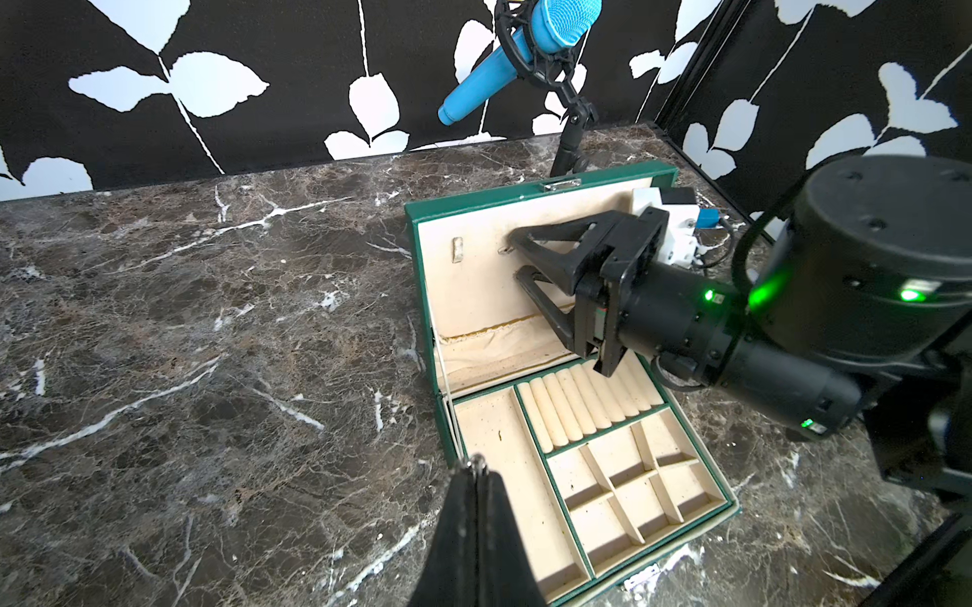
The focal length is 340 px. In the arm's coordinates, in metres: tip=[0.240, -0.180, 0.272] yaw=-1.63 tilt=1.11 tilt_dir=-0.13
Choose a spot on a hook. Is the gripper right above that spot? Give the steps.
Hook: at (457, 249)
Spot straight below the gripper: (434, 537)
Gap right in the picture ≈ -0.003 m
Gap up in the picture ≈ 0.160 m
Picture right, in the arm's axes = (cos(yaw), sin(yaw)) = (cos(-1.63), sin(-1.63)) = (-0.059, -0.998)
Picture up, in the arm's axes = (-sin(yaw), cos(yaw)) = (0.998, -0.059)
Move = gap right × picture right + gap up × picture up = -0.003 × (-0.059, -0.998) + 0.160 × (0.998, -0.059) = (0.160, -0.006) m
Goal = tip + move = (0.240, -0.180) + (0.160, -0.006) = (0.400, -0.186) m
Distance to move = √(0.160² + (-0.006)²) = 0.160 m
Lined up (within 0.02 m)? 0.160 ≥ 0.02, so no
